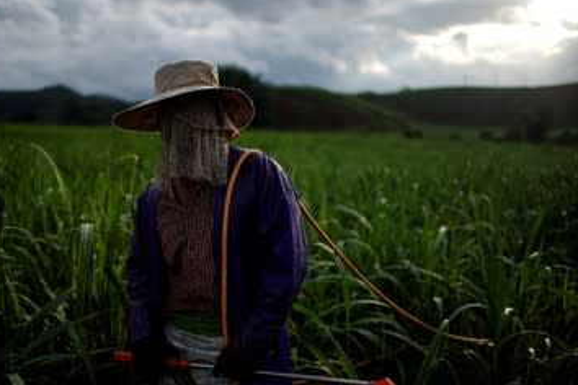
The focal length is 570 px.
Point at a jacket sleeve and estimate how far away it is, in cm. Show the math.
Pixel: (273, 258)
Endpoints: (265, 349), (281, 168)
Span in pixels = sqrt((281 - 265)^2 + (349 - 168)^2) = 182 px
Actual span: about 53.0 cm
Distance = focal length * actual span / span in pixels = 570 * 53.0 / 182 = 166.0 cm
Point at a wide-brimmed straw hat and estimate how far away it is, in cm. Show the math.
Pixel: (182, 87)
Endpoints: (113, 116), (242, 90)
Span in pixels = sqrt((242 - 113)^2 + (116 - 90)^2) = 132 px
Actual span: about 39.0 cm
Distance = focal length * actual span / span in pixels = 570 * 39.0 / 132 = 168.4 cm
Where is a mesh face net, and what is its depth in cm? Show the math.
Pixel: (195, 141)
Endpoints: (170, 193), (204, 95)
Span in pixels = sqrt((204 - 170)^2 + (193 - 95)^2) = 104 px
Actual span: about 30.8 cm
Distance = focal length * actual span / span in pixels = 570 * 30.8 / 104 = 168.8 cm
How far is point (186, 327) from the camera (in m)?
1.86
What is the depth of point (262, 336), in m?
1.63
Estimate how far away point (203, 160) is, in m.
1.69
